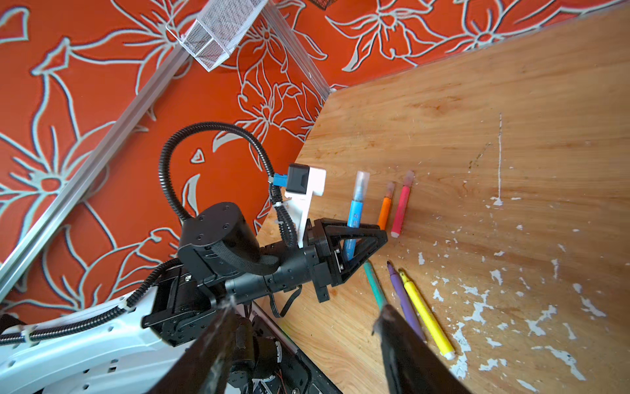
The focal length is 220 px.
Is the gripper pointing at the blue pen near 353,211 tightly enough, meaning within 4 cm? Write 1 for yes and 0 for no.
0
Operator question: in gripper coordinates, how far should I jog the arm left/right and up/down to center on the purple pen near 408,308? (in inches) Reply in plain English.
Aligning the claw with the purple pen near 408,308 in the tool frame takes 6.1 in right and 8.4 in down.
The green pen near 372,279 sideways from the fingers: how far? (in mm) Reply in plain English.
The left-right offset of the green pen near 372,279 with respect to the end effector is 118 mm right.
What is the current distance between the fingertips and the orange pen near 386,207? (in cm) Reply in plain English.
The orange pen near 386,207 is located 38.7 cm from the end effector's fingertips.
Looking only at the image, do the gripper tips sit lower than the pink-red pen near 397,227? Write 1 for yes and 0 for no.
1.
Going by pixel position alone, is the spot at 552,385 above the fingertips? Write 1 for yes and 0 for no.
0.
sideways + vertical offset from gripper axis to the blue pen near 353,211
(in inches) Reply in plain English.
In the end effector's frame, pointing the fingers straight at the blue pen near 353,211 calls for a shift of 2.3 in right and 2.3 in down.
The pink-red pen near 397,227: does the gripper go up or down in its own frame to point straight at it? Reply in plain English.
For pointing at the pink-red pen near 397,227, the required vertical shift in the gripper's frame is down.
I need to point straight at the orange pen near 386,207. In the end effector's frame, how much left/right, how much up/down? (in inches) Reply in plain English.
In the end effector's frame, pointing the fingers straight at the orange pen near 386,207 calls for a shift of 6.4 in right and 5.6 in down.
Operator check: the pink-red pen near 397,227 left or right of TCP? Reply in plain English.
To bring the tool in line with the pink-red pen near 397,227, nudge it right.
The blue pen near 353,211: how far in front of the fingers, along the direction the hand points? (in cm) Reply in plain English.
Projected onto the approach axis, the distance from the fingertips to the blue pen near 353,211 comes to 17.3 cm.
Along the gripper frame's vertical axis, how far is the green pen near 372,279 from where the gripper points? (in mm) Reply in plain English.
In the gripper frame, the vertical correction needed to align with the green pen near 372,279 is 219 mm down.
